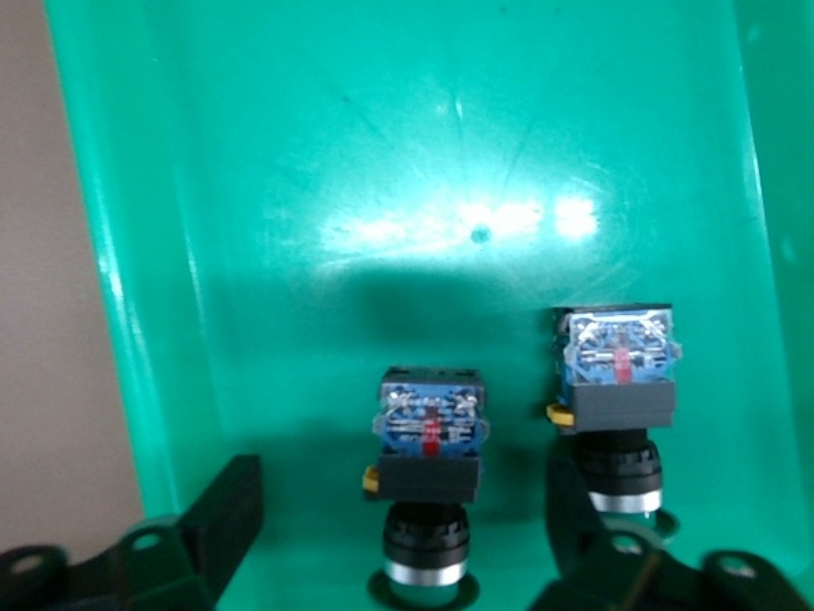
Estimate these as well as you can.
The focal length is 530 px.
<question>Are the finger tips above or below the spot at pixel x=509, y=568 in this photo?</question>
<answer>above</answer>
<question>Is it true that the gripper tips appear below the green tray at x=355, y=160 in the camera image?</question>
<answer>yes</answer>
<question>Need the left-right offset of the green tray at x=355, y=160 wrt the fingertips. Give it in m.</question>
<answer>left 0.021 m</answer>
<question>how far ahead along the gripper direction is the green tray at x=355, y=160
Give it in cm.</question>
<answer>around 4.1 cm</answer>
